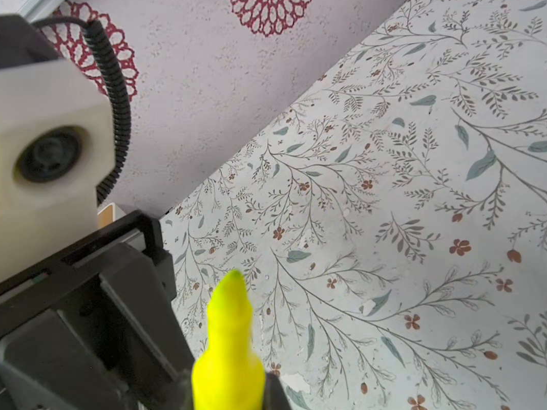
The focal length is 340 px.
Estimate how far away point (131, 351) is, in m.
0.13
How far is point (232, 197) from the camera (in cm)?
58.3
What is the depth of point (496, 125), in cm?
37.0
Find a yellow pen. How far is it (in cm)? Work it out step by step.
Location: (227, 375)
Endpoints: (192, 391), (263, 391)
Apparent size = 263 - 192 = 71 px
Physical size ≈ 1.5 cm
Depth = focal length × physical size / apparent size = 340 × 1.5 / 71 = 7.2 cm
